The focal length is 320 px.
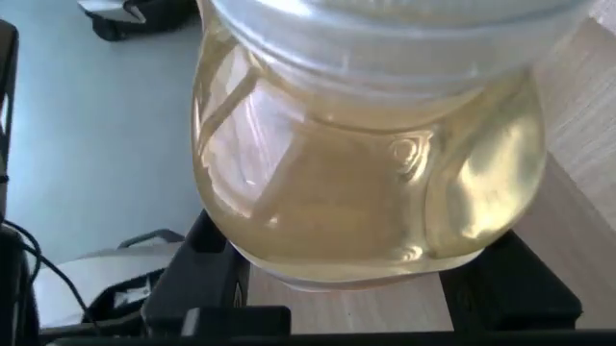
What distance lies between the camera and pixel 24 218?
1135 millimetres
